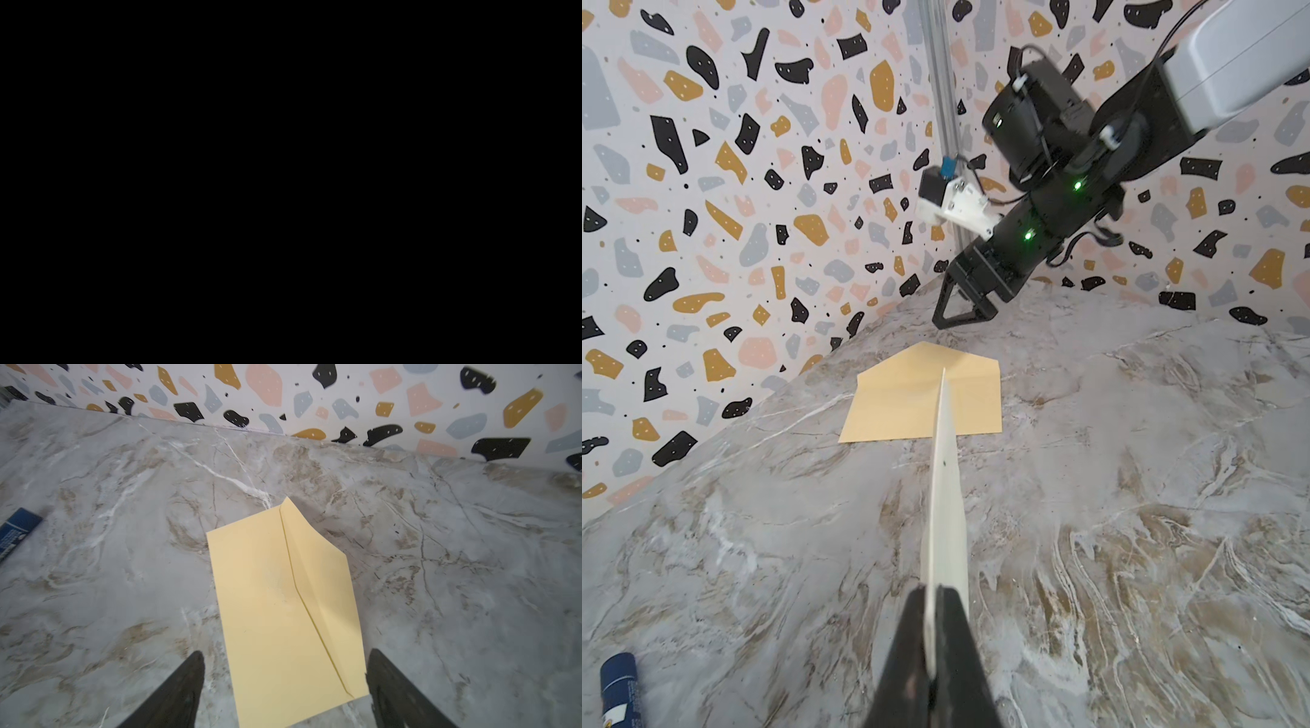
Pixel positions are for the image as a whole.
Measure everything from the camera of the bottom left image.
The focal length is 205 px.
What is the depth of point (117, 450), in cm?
37.1
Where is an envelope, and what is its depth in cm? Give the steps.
Location: (267, 600)
Edge pixels: (222, 624), (355, 600)
Apparent size = √((355 - 222)² + (624 - 600)²) = 135 px
Actual size ≈ 14.6 cm
Distance = focal length × actual size / apparent size = 205 × 14.6 / 135 = 22.2 cm
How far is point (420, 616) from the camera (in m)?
0.210
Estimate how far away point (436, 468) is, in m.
0.277
